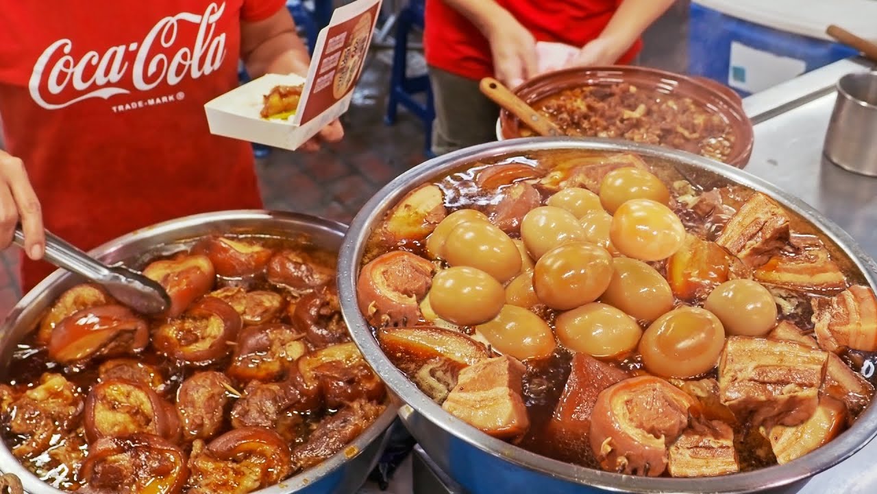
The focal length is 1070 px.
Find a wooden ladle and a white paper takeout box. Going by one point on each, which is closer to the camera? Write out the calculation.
Wooden ladle: pixel (519, 107), depth ≈ 139.1 cm
White paper takeout box: pixel (249, 118), depth ≈ 121.6 cm
Compare the depths: 121.6 < 139.1
Closer: white paper takeout box
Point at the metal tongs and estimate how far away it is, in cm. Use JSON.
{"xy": [104, 274], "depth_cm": 113.5}
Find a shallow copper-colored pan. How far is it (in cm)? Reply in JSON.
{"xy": [643, 81], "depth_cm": 152.7}
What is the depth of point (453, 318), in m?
0.977
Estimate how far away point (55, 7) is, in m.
1.230
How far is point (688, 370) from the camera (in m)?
0.942
